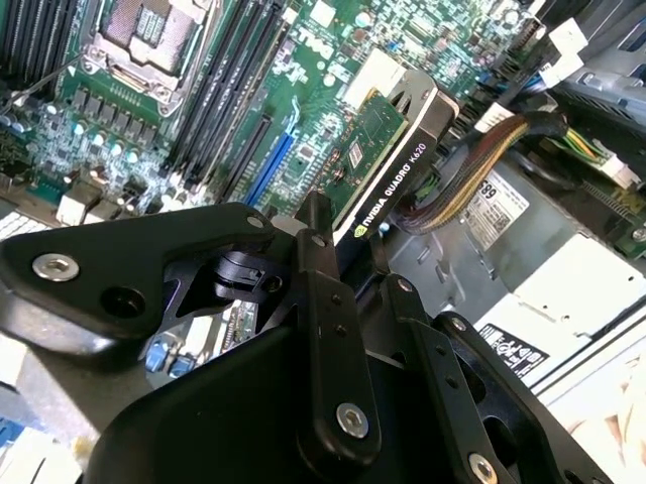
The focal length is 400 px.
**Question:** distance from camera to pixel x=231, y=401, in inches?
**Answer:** 2.5 inches

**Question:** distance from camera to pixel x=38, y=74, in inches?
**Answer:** 11.0 inches

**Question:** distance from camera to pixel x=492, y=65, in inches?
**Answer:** 11.2 inches

